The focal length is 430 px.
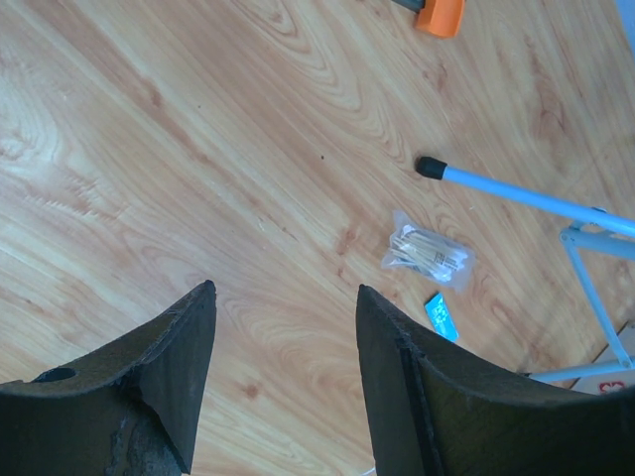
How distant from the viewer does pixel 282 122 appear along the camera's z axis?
0.355m

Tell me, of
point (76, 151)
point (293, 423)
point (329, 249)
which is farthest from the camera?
point (293, 423)

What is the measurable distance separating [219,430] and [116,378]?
1.211ft

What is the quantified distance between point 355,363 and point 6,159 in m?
0.360

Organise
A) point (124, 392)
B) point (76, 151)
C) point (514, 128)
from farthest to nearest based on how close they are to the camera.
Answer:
point (514, 128)
point (76, 151)
point (124, 392)

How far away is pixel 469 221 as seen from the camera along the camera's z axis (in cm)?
48.7

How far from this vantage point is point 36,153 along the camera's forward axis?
0.906ft

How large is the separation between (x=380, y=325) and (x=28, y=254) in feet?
0.926

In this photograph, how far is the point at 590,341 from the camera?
671mm

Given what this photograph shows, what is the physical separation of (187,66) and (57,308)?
0.668 feet

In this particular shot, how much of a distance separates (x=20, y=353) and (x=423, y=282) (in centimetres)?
38.1

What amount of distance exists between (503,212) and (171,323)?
48.1 centimetres

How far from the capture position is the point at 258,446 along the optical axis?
422 mm

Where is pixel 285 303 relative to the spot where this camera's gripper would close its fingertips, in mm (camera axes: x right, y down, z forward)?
(-19, 42, 249)

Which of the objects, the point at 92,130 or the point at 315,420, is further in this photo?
the point at 315,420

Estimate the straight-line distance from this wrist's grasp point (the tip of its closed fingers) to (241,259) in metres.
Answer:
0.224

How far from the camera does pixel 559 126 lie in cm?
52.0

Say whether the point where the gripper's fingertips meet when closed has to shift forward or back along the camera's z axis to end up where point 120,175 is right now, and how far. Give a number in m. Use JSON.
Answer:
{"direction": "forward", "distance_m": 0.156}

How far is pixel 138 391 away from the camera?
0.068m

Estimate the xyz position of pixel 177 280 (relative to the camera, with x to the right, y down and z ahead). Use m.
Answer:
(-0.115, 0.034, 0.343)

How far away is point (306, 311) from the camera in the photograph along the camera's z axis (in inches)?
16.19

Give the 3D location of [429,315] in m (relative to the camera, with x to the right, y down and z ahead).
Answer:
(0.124, 0.087, 0.487)

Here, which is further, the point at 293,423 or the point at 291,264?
the point at 293,423

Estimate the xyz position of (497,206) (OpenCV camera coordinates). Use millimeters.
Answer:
(204, -36, 503)

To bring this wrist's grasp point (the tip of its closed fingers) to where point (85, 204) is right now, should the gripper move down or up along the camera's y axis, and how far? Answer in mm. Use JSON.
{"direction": "up", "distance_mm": 43}

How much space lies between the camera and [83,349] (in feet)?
1.047

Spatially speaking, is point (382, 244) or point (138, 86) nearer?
point (138, 86)
